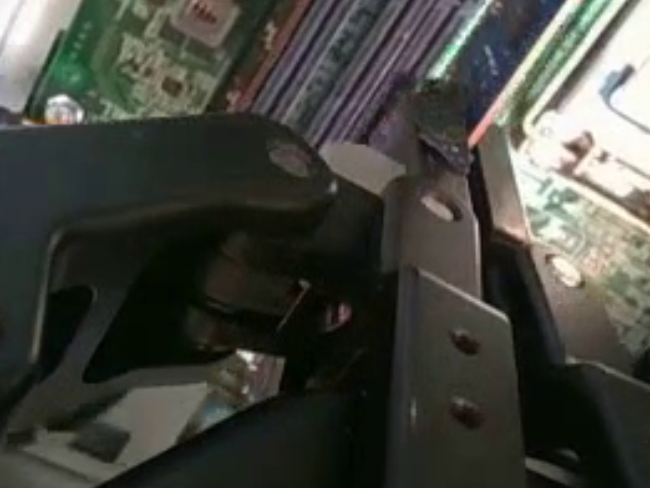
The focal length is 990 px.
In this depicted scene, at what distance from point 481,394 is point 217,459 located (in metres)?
0.024

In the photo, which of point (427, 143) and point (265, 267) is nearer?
point (265, 267)

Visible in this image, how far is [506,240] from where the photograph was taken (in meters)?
0.129

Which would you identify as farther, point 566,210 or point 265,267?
point 566,210

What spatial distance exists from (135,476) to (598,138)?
15.7 cm

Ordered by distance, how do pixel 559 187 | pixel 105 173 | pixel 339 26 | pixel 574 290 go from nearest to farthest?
pixel 105 173 → pixel 574 290 → pixel 339 26 → pixel 559 187

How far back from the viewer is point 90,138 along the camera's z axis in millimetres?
99

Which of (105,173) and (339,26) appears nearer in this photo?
(105,173)

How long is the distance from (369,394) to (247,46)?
126 millimetres

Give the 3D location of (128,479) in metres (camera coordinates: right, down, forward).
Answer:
(-0.014, 0.017, 0.074)

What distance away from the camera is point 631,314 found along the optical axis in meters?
0.239

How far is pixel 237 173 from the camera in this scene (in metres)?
0.106

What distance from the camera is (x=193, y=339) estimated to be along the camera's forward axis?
10.7cm

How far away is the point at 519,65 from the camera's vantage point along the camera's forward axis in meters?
0.149

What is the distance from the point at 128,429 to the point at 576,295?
0.186 metres

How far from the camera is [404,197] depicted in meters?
0.121

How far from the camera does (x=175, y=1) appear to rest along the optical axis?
7.63 inches

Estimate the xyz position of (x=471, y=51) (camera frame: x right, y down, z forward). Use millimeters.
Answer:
(24, -32, 161)

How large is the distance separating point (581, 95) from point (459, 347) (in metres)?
0.123

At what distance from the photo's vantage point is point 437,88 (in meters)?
0.156

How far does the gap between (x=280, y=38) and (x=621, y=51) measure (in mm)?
69

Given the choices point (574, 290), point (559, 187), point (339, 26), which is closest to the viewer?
point (574, 290)

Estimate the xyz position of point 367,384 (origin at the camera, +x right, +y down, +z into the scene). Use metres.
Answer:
(0.004, 0.013, 0.091)
